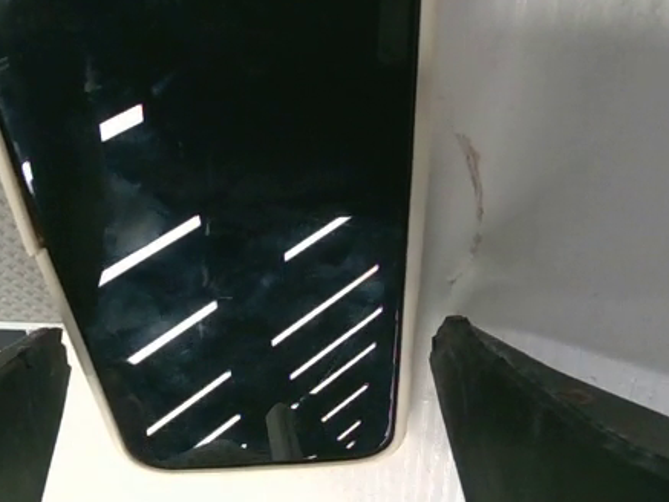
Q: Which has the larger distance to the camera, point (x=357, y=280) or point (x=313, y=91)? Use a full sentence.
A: For point (x=357, y=280) versus point (x=313, y=91), the deeper object is point (x=357, y=280).
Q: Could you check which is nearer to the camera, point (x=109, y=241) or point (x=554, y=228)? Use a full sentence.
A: Weighing point (x=109, y=241) against point (x=554, y=228) for camera distance, the nearer is point (x=109, y=241).
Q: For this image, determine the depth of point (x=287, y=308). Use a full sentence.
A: Point (x=287, y=308) lies at roughly 0.136 meters from the camera.
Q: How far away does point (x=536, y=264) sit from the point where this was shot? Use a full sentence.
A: Along the camera's viewing axis, point (x=536, y=264) is 0.144 meters out.
